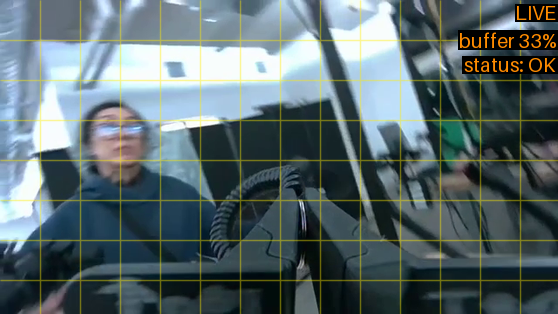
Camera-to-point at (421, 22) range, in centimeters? around 211 cm
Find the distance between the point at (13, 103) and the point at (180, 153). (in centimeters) around 197 cm
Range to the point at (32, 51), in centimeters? around 310 cm
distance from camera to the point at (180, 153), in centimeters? around 290 cm
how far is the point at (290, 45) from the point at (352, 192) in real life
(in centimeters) around 227 cm
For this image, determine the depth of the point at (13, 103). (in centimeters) around 307 cm
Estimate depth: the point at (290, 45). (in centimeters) around 415 cm
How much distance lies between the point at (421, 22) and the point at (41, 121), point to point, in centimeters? around 407 cm
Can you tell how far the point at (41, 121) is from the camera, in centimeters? around 329 cm
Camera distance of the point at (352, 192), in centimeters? around 362 cm
